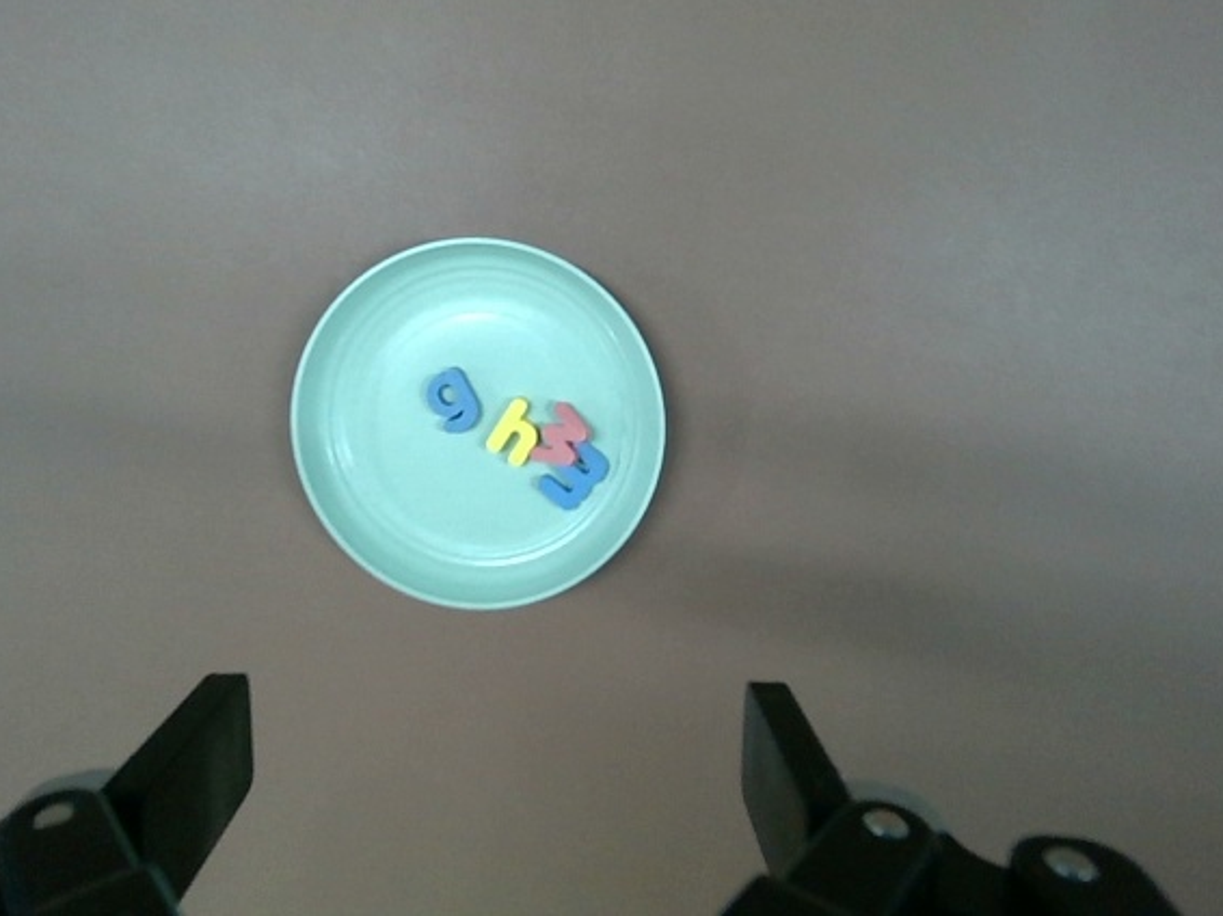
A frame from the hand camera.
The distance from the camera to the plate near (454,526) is 18.8 in.
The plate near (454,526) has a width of 7.8 in.
